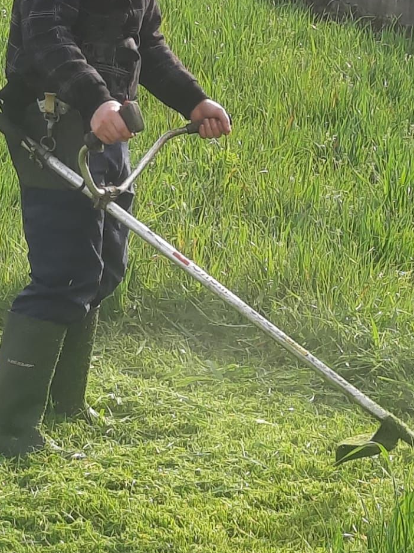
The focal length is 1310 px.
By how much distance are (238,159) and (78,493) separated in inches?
103

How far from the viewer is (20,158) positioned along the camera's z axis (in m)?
3.56

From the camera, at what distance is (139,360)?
14.7ft

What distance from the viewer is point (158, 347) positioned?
4.58m

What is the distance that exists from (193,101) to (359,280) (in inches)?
47.3

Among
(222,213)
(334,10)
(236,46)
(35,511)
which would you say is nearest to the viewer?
(35,511)

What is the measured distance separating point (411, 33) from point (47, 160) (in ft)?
19.6

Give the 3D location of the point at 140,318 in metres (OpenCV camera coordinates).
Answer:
(-0.24, 0.15, 4.73)

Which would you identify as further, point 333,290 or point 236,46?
point 236,46

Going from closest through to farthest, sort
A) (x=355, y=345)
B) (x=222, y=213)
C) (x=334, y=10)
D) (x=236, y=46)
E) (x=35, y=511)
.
(x=35, y=511)
(x=355, y=345)
(x=222, y=213)
(x=236, y=46)
(x=334, y=10)

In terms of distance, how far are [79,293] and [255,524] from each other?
778mm

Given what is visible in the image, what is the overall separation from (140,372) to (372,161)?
1.89 meters

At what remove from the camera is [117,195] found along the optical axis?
132 inches

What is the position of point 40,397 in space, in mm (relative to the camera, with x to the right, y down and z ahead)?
(-464, 338, 3662)

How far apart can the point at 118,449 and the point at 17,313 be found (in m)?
0.52

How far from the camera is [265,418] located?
4.08 m

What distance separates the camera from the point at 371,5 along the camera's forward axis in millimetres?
9821

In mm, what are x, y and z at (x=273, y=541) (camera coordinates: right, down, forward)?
(173, 683, 3371)

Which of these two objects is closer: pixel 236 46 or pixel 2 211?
pixel 2 211

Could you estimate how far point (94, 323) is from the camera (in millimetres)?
3875

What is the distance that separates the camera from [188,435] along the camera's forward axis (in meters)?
3.94

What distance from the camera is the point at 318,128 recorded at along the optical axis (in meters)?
6.27

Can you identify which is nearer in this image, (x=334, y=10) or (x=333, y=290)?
(x=333, y=290)
